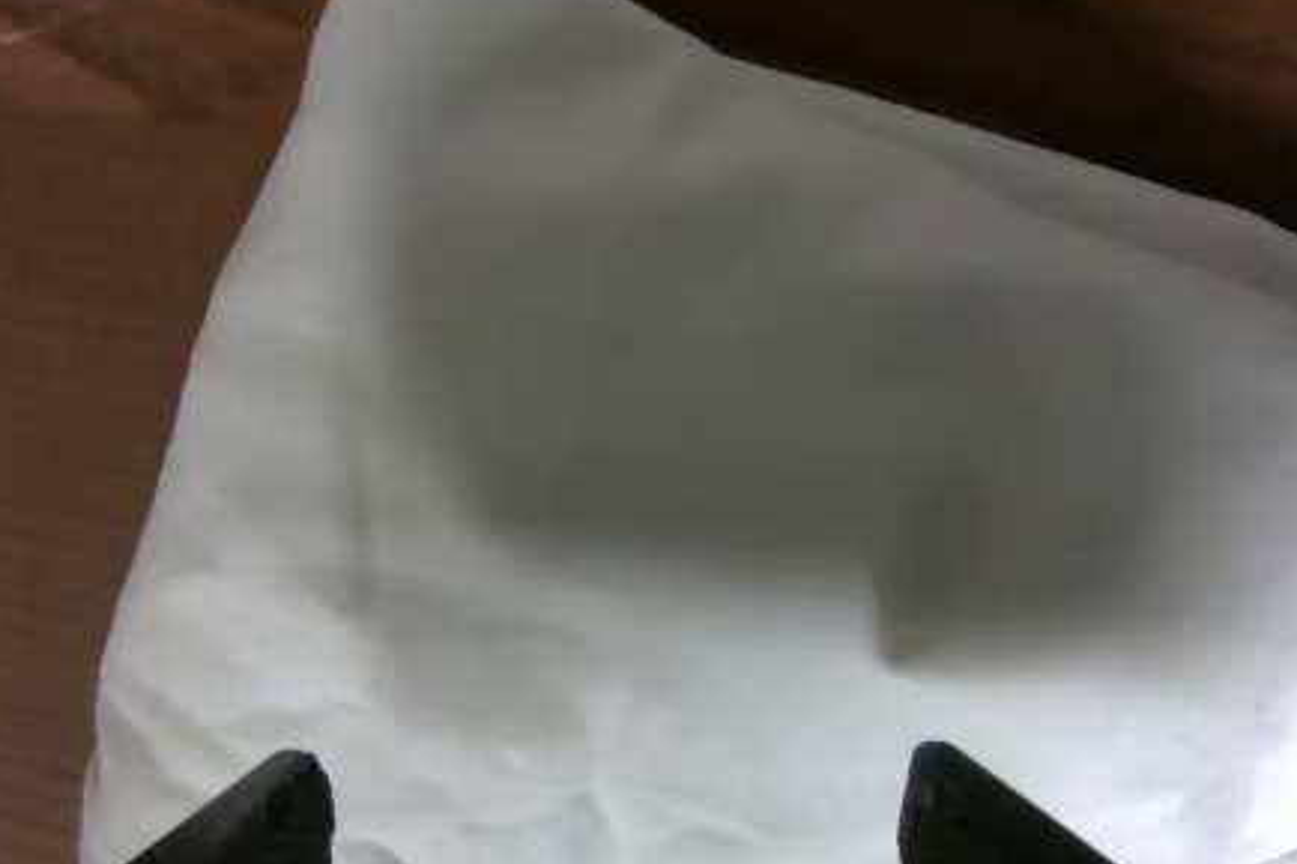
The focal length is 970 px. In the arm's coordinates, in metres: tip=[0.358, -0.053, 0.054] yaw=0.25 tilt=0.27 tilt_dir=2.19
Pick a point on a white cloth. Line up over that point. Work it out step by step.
White cloth: pixel (775, 434)
Spot straight below the gripper: (619, 622)
Gap right in the picture ≈ 0.022 m
Gap up in the picture ≈ 0.029 m
Picture right, in the arm's axes = (cos(yaw), sin(yaw)) = (cos(0.25), sin(0.25)) = (0.969, 0.247)
Picture up, in the arm's axes = (-sin(yaw), cos(yaw)) = (-0.247, 0.969)
Move = gap right * picture right + gap up * picture up = 0.022 * (0.969, 0.247) + 0.029 * (-0.247, 0.969) = (0.014, 0.034) m
Target = tip + move = (0.358, -0.053) + (0.014, 0.034) = (0.372, -0.019) m
Distance to move = sqrt(0.014^2 + 0.034^2) = 0.037 m
Lined up to begin with (within 0.02 m)? 0.037 >= 0.02, so no
